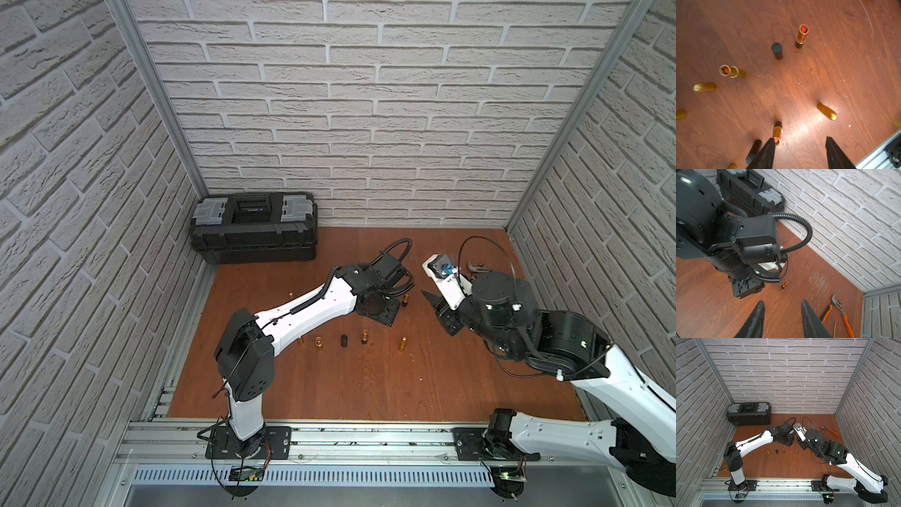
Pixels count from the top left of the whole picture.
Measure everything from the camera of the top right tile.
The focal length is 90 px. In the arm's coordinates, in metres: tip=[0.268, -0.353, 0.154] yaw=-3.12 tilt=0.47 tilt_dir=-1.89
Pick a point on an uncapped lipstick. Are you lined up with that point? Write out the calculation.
Uncapped lipstick: at (777, 133)
Where the gripper would land: (792, 107)
Gap right in the image ≈ -0.032 m
Gap up in the image ≈ -0.038 m
Image right, in the arm's axes = (cos(yaw), sin(yaw)) = (cos(-3.12), sin(-3.12)) = (-1.000, -0.022)
Image up, in the arm's axes = (-sin(yaw), cos(yaw)) = (0.022, -1.000)
Move = gap right × image right + gap up × image up = -0.032 × (-1.000, -0.022) + (-0.038) × (0.022, -1.000) = (0.031, 0.039) m
Goal = tip + move = (0.268, -0.353) + (0.031, 0.039) = (0.299, -0.314) m
Length of the move = √(0.031² + 0.039²) = 0.050 m
Lined up (within 0.02 m)? 0.050 ≥ 0.02, so no
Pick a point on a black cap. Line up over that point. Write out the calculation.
Black cap: at (754, 150)
Where the gripper would land: (792, 107)
Gap right in the image ≈ -0.078 m
Gap up in the image ≈ -0.073 m
Image right, in the arm's axes = (cos(yaw), sin(yaw)) = (cos(-3.12), sin(-3.12)) = (-1.000, -0.022)
Image up, in the arm's axes = (-sin(yaw), cos(yaw)) = (0.022, -1.000)
Move = gap right × image right + gap up × image up = -0.078 × (-1.000, -0.022) + (-0.073) × (0.022, -1.000) = (0.076, 0.075) m
Goal = tip + move = (0.268, -0.353) + (0.076, 0.075) = (0.344, -0.278) m
Length of the move = √(0.076² + 0.075²) = 0.107 m
Already lined up (within 0.02 m)? 0.107 ≥ 0.02, so no
